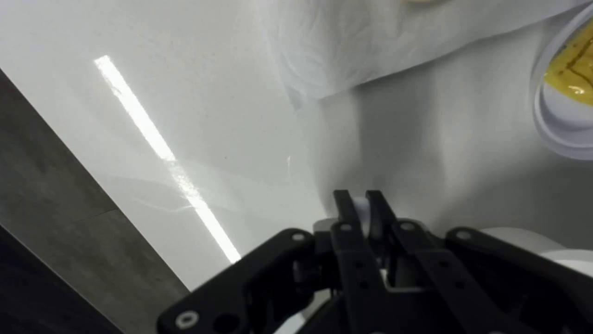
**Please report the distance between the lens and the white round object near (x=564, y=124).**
19.1 cm

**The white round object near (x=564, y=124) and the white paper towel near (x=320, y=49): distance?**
14.6 cm

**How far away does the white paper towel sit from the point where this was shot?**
15.6 cm

